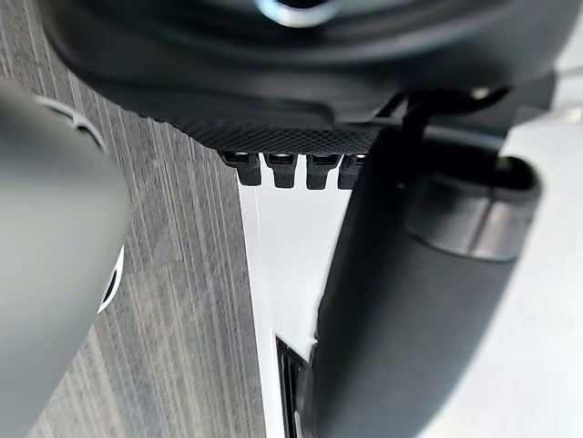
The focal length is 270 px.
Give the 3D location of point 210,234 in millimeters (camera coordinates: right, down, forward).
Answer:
(-213, 4, 614)

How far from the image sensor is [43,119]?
0.098 metres

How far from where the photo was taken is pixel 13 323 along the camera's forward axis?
0.090 meters

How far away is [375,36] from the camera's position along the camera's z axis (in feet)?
0.127

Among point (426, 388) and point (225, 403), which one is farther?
point (225, 403)

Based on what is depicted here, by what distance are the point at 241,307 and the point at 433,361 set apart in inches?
26.76

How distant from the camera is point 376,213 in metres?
0.046

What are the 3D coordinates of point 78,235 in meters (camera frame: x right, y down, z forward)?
(-0.091, 0.002, 0.108)

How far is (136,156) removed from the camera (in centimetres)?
51.6

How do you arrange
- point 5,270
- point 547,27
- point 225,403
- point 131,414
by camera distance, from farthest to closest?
1. point 225,403
2. point 131,414
3. point 5,270
4. point 547,27

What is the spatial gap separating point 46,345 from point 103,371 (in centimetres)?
57.3

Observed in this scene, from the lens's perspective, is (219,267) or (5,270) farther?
(219,267)

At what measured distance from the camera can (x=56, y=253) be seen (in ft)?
0.326

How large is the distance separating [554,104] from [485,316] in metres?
0.215

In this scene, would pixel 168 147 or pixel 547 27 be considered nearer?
pixel 547 27

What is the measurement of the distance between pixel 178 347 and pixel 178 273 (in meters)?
0.173

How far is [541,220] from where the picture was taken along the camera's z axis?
20.3 cm

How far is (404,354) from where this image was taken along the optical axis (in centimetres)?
5.0

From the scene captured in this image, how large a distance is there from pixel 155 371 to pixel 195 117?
2.281ft

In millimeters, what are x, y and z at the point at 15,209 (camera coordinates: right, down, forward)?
(-91, -7, 84)

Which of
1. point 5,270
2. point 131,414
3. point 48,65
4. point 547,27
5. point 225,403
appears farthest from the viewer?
point 225,403

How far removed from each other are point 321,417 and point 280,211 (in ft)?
1.516

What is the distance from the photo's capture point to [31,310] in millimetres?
96
